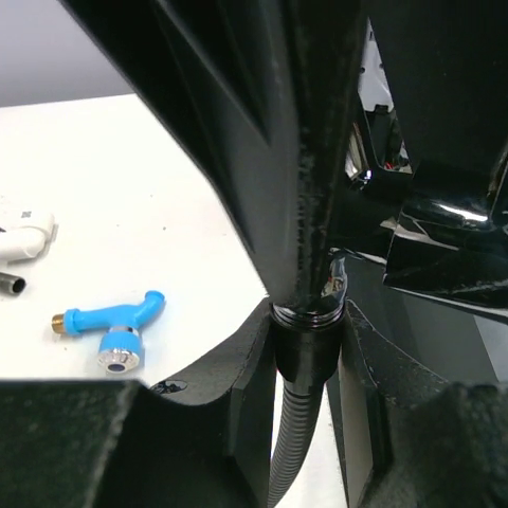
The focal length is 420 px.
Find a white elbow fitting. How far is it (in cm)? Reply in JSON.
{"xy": [22, 242], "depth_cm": 46.2}
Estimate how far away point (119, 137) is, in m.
0.597
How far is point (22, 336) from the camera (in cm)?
43.2
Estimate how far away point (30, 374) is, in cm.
41.0
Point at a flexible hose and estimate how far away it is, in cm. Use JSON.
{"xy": [301, 407], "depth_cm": 12.9}
